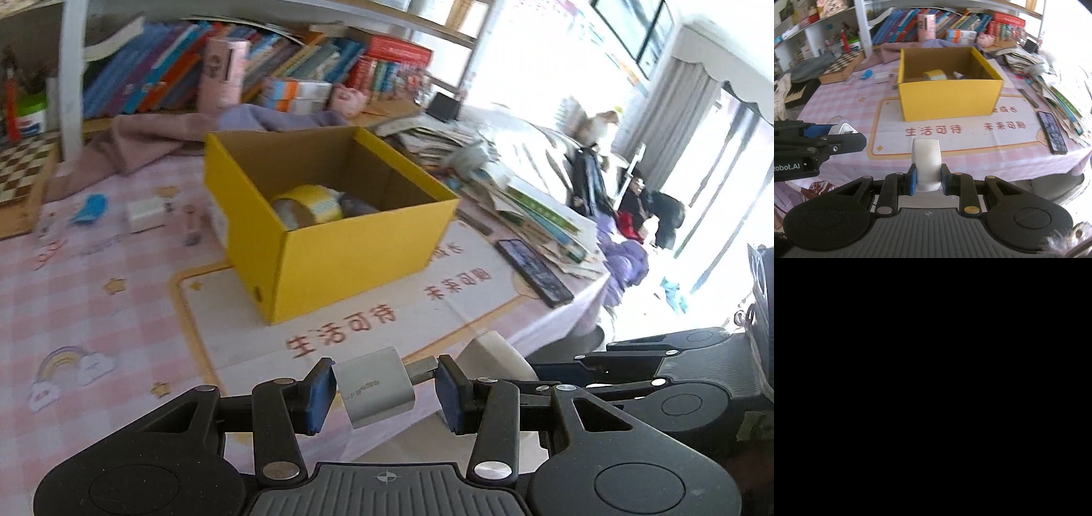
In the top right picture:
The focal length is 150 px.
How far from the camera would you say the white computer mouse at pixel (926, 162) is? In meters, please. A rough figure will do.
0.13 meters
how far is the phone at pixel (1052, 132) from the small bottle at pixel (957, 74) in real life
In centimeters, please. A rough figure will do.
37 centimeters
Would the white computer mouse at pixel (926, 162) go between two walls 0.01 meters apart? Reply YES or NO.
NO
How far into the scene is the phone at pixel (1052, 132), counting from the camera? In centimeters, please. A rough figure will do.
34 centimeters
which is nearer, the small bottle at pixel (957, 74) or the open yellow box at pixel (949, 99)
The open yellow box
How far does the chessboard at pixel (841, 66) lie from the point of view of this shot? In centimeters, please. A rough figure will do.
53 centimeters
